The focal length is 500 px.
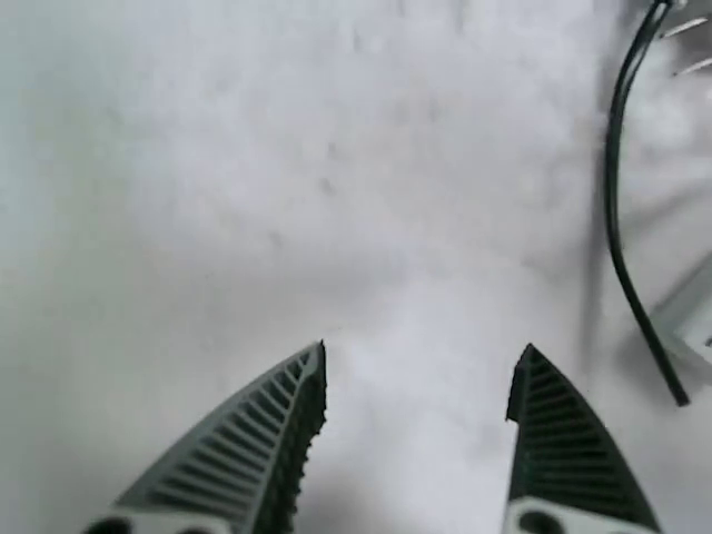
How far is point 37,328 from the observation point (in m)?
0.196

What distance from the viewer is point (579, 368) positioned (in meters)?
0.170

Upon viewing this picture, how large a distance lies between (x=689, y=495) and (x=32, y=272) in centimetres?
24.9

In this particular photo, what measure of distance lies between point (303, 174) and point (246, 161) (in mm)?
22

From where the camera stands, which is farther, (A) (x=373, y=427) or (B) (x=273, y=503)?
(A) (x=373, y=427)

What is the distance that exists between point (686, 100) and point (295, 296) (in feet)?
0.479

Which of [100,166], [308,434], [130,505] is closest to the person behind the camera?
[130,505]

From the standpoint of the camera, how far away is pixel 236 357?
0.186m

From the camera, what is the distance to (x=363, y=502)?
181 millimetres

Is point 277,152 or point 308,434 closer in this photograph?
point 308,434

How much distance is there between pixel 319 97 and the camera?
0.585 feet

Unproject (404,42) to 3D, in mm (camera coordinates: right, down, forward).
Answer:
(16, -77, 174)

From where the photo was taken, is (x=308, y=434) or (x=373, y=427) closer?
(x=308, y=434)

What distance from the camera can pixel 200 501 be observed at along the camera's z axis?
0.080 m

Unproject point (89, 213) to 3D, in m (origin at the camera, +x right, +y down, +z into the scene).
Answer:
(-0.101, -0.021, 0.191)

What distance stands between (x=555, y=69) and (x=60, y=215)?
0.612ft

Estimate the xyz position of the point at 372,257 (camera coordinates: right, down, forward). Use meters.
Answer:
(0.005, -0.003, 0.178)

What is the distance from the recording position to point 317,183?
18.0 cm

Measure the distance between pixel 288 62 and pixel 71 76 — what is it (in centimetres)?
8.4

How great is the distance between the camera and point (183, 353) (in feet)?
0.617

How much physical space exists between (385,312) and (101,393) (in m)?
0.113

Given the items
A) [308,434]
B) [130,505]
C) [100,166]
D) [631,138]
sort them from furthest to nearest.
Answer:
[100,166] → [631,138] → [308,434] → [130,505]

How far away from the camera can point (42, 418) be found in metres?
0.197
